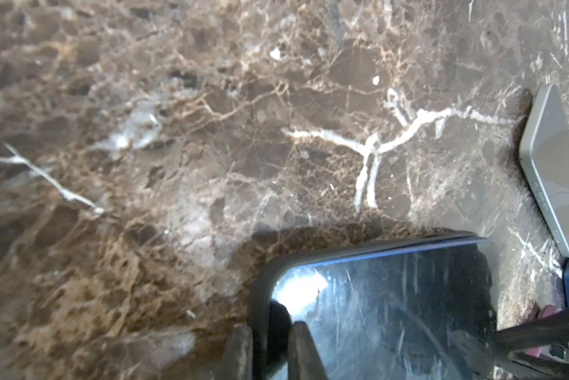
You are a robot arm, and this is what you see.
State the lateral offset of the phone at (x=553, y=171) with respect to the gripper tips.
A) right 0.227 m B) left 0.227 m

A)

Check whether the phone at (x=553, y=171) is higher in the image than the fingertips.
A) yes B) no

A)

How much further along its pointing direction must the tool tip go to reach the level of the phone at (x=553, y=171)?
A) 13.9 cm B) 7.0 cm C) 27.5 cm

A)

